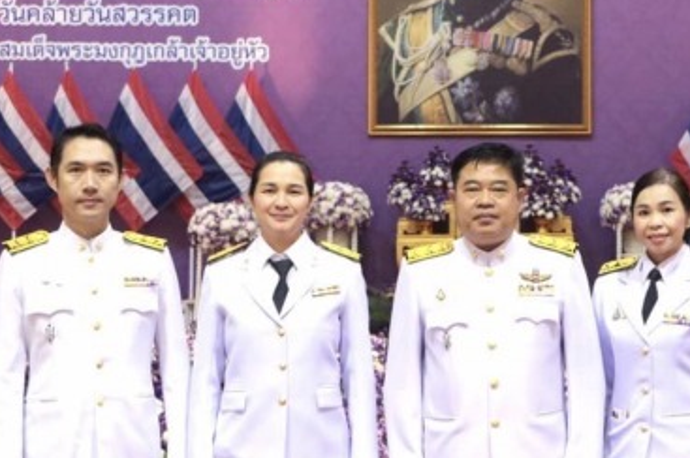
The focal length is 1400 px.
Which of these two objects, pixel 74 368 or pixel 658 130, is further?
pixel 658 130

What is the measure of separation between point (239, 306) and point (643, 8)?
6285 millimetres

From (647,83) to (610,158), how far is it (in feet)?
1.82

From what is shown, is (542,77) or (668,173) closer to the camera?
(668,173)

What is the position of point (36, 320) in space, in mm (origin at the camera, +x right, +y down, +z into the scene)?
(-721, 213, 3395)

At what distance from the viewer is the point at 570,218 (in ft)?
29.5

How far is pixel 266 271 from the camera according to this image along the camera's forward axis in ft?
11.2

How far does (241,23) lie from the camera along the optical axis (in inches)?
367

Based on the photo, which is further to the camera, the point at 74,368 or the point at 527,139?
the point at 527,139

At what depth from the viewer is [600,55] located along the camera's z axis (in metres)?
9.06

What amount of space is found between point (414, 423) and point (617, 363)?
1.67 ft

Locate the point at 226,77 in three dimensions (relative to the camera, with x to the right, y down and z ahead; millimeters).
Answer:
(-776, -1000, 9349)

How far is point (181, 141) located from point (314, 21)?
1.18m

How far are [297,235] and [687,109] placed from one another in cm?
610

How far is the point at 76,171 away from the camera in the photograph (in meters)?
3.39

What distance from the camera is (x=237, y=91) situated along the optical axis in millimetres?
9281

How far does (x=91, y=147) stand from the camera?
3395mm

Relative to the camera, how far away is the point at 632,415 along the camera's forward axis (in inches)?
129

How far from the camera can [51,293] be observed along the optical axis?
11.1 ft

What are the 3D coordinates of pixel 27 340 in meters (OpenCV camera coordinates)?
(-0.75, 0.26, 3.41)

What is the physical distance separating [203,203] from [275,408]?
233 inches
